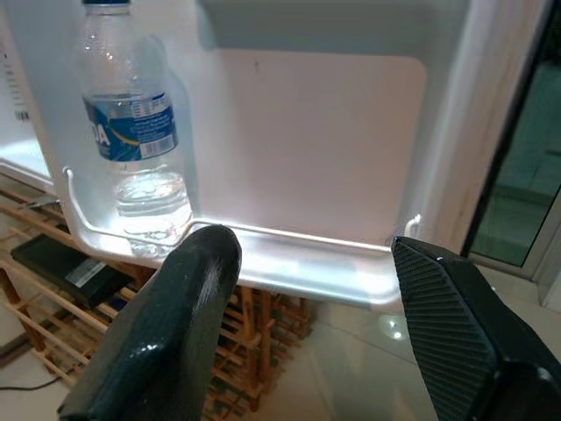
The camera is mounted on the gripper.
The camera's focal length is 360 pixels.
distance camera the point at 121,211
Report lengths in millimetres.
Approx. 301 millimetres.

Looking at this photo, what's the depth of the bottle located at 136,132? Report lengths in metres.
Approx. 0.262 metres.

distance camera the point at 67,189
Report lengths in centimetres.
Approx. 31.9 centimetres.

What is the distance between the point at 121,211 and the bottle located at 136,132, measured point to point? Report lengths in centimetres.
Approx. 7.6 centimetres.

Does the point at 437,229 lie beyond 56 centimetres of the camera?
No.

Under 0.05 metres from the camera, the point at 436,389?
No.

